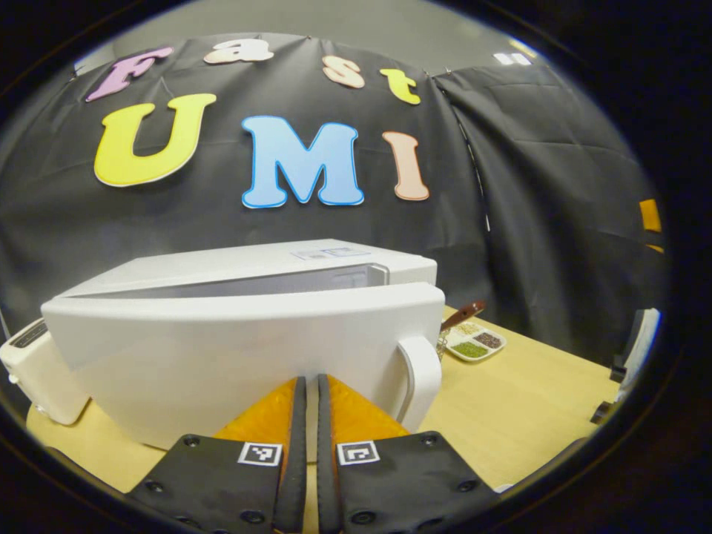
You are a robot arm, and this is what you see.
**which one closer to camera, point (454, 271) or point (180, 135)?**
point (180, 135)

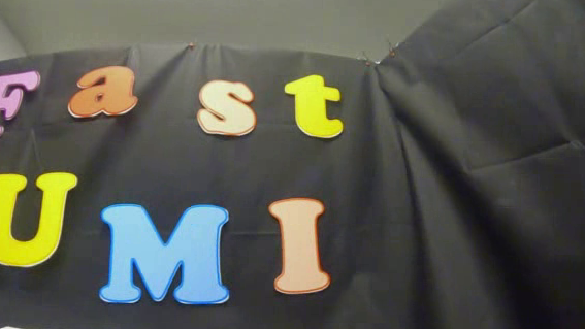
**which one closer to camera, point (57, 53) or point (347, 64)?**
point (57, 53)

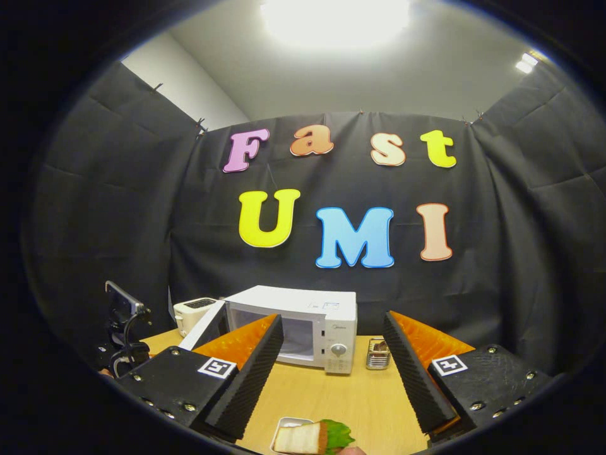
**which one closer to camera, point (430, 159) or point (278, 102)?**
point (430, 159)

